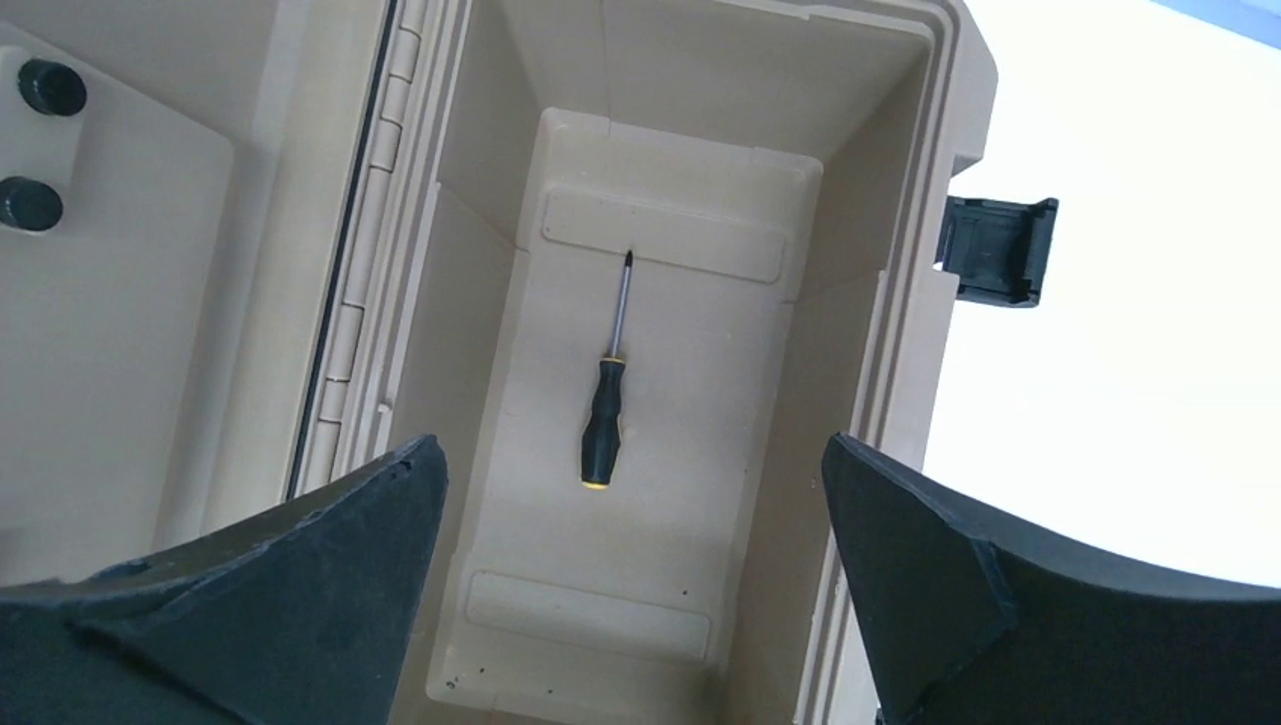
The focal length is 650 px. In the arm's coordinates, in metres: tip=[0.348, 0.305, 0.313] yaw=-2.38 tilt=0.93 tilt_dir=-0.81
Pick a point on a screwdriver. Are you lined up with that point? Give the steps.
Screwdriver: at (601, 441)
Going straight down, the gripper lands at: (638, 414)
Error right in the image ≈ -0.023 m
Error up in the image ≈ -0.017 m
Image right, in the arm's axes = (cos(yaw), sin(yaw)) = (cos(-2.38), sin(-2.38)) = (-0.724, -0.690)
Image up, in the arm's axes = (-sin(yaw), cos(yaw)) = (0.690, -0.724)
Move = error right × image right + error up × image up = -0.023 × (-0.724, -0.690) + (-0.017) × (0.690, -0.724) = (0.005, 0.028) m
Target = tip + move = (0.348, 0.305) + (0.005, 0.028) = (0.353, 0.333) m
Length of the move = √(0.005² + 0.028²) = 0.028 m
Lined up (within 0.02 m)? 0.028 ≥ 0.02, so no
